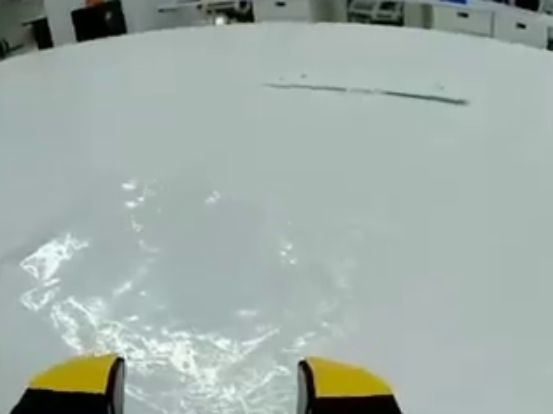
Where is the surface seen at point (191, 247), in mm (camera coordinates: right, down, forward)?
(-57, 28, 247)

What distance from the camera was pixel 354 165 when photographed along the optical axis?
0.328m

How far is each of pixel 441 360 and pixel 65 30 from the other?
11.133ft

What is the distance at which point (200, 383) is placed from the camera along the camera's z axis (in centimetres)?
16.4

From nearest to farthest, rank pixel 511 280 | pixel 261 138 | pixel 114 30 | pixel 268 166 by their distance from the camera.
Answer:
pixel 511 280 → pixel 268 166 → pixel 261 138 → pixel 114 30

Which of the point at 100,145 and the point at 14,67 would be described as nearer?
the point at 100,145

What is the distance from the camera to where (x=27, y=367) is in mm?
159

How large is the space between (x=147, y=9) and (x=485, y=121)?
2.958 m

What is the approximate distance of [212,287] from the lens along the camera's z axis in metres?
0.217

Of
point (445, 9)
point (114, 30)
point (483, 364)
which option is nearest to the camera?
point (483, 364)

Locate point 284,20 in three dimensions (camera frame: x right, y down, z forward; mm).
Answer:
(96, -1296, 2353)

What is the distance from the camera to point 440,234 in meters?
0.246

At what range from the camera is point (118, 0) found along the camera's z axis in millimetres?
2347

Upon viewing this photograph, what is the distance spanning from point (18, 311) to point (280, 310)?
168 millimetres

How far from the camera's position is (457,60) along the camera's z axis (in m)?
0.651

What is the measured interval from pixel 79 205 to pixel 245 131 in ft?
0.633

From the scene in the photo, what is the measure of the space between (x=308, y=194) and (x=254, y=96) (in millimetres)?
249

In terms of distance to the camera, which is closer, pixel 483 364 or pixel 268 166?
pixel 483 364

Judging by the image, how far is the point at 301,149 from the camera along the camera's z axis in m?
0.357

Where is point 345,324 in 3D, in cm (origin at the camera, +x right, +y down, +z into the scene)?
(3.9, 6.3, 19.3)

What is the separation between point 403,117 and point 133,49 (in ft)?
2.690

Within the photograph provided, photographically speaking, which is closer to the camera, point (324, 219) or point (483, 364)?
point (483, 364)

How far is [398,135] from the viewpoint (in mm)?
374
